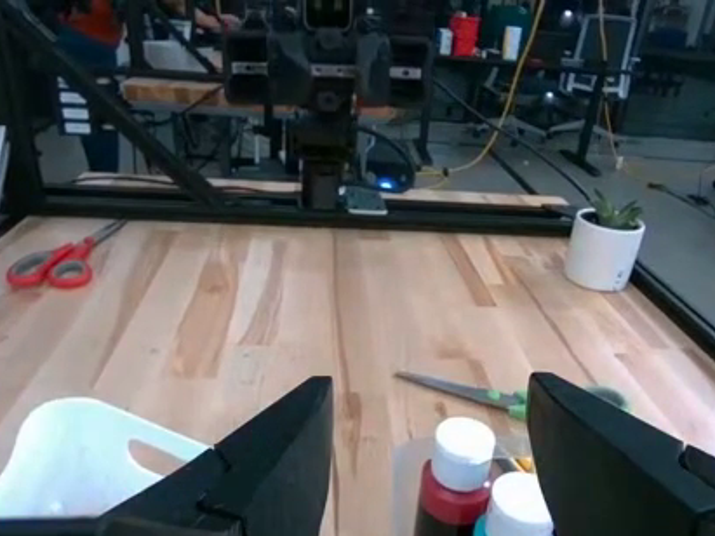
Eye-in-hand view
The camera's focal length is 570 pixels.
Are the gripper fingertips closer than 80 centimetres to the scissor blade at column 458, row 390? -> Yes.
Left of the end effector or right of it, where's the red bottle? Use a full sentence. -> To center on the red bottle, the arm must translate right.
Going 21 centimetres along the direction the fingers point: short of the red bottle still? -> No.
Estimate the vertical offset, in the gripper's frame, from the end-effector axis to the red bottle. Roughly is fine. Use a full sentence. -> The gripper-frame vertical offset from the gripper line to the red bottle comes out to 10 centimetres down.
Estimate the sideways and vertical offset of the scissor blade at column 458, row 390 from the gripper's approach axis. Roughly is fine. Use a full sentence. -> The alignment correction needed for the scissor blade at column 458, row 390 in the gripper frame is 4 centimetres right and 17 centimetres down.
